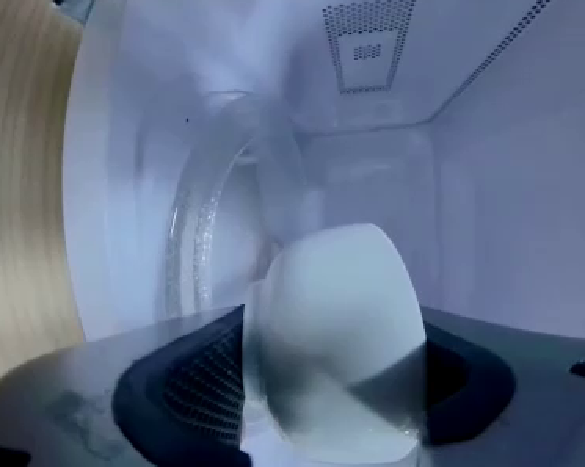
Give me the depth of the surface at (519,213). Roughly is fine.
Around 14 cm
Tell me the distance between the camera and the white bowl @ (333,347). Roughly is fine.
Around 7 cm
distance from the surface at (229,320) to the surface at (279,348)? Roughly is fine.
Around 2 cm
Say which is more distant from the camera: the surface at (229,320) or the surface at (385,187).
The surface at (385,187)
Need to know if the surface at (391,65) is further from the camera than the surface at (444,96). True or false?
False
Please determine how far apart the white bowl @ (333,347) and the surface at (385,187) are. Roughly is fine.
Around 25 cm
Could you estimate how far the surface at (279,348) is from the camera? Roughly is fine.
Around 8 cm
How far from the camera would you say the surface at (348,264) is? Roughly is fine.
Around 8 cm
